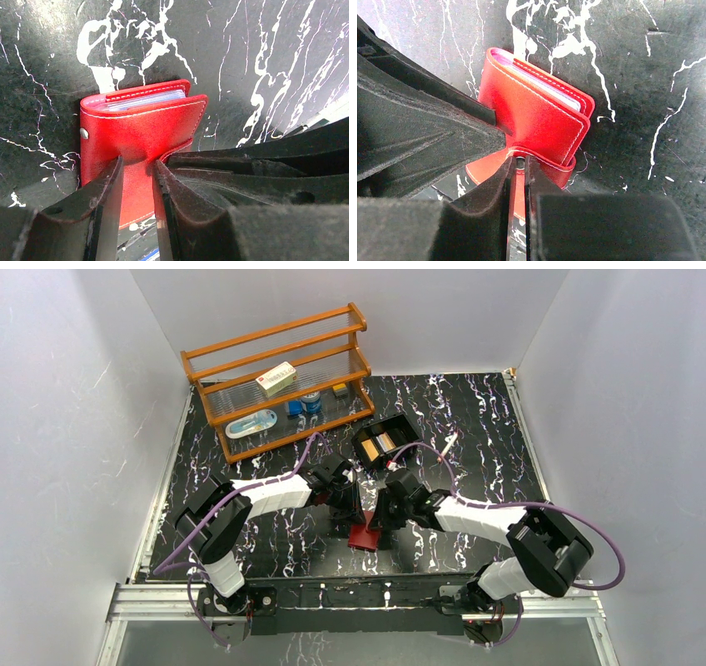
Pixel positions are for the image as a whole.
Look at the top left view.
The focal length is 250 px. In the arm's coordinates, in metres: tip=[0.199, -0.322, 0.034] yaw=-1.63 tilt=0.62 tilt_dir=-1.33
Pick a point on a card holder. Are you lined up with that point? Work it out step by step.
Card holder: pixel (142, 126)
Where the gripper would land if lowered straight down: (133, 158)
Error right in the image ~ 0.007 m
Error up in the image ~ 0.022 m
Image right, in the arm's axes = (cos(yaw), sin(yaw)) = (cos(-1.63), sin(-1.63)) = (-0.059, -0.998)
Image up, in the arm's axes = (-sin(yaw), cos(yaw)) = (0.998, -0.059)
Move = error right * image right + error up * image up = 0.007 * (-0.059, -0.998) + 0.022 * (0.998, -0.059) = (0.022, -0.008) m
Goal = tip + move = (0.199, -0.322) + (0.022, -0.008) = (0.221, -0.330) m
Length of the move = sqrt(0.022**2 + (-0.008)**2) = 0.023 m
Lined up (within 0.02 m)? 0.023 >= 0.02, so no
